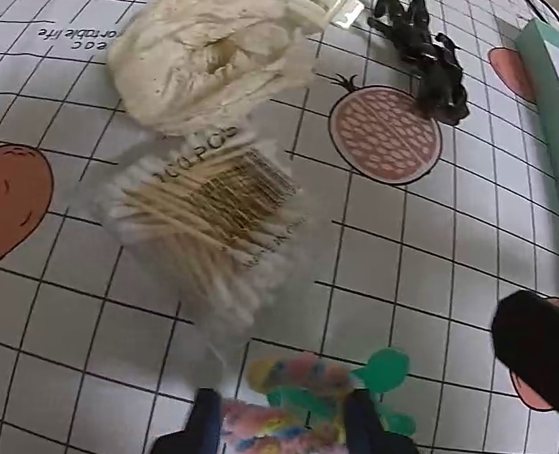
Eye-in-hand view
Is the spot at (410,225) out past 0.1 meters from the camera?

yes

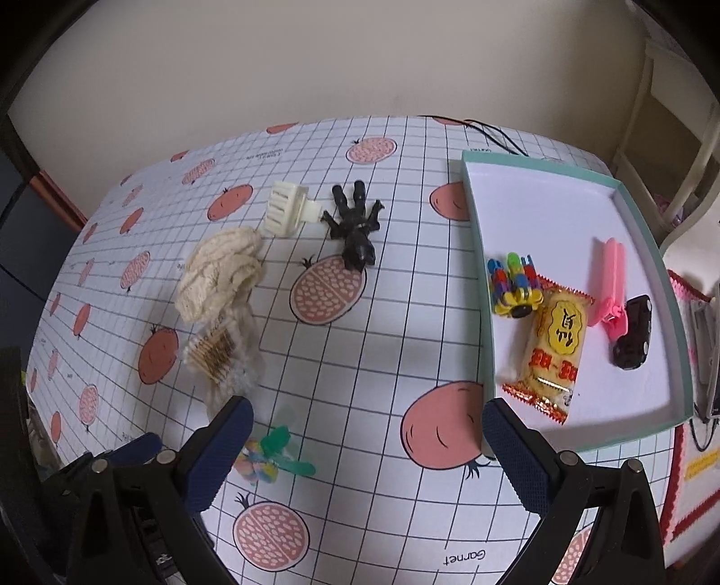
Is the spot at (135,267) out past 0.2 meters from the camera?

yes

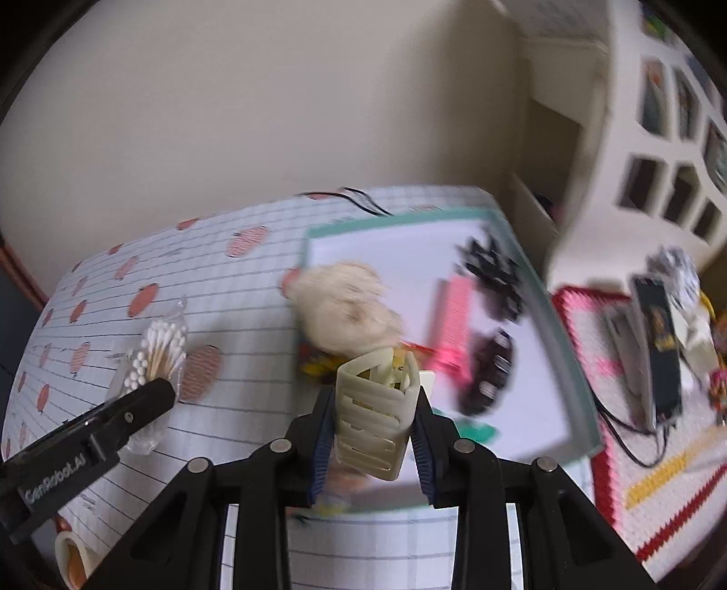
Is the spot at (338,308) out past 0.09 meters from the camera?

yes

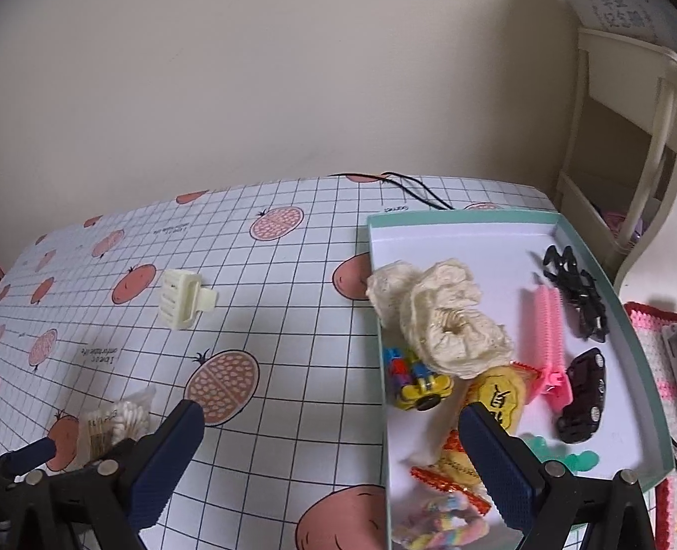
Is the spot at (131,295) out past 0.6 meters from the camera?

no

